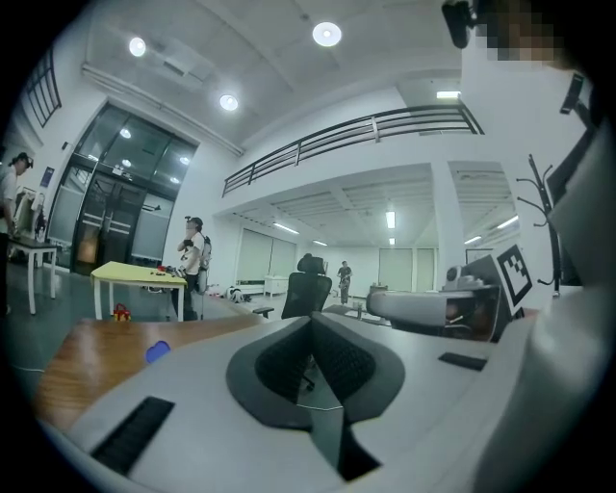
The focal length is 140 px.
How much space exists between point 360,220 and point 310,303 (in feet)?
9.809

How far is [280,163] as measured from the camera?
2.883m

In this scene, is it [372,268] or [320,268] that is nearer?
[320,268]

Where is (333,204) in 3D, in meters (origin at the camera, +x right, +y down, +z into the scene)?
(0.536, -0.927, 3.232)

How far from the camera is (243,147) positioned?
4.151m

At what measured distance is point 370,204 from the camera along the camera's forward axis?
301.8 cm

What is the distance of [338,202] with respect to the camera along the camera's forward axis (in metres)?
3.130

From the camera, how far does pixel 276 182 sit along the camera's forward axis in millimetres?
2573

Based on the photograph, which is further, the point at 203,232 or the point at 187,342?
the point at 203,232

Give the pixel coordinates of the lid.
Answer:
(158, 351)

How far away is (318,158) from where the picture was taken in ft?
7.105

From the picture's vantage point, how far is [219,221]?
4119mm

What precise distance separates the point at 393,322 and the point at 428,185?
2992 mm

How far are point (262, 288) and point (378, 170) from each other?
546.5 cm

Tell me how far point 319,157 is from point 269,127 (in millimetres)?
2614

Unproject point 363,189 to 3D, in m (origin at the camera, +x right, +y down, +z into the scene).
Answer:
(0.985, -1.035, 2.506)

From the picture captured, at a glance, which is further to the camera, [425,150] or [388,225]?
[388,225]

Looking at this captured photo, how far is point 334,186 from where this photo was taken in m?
2.129
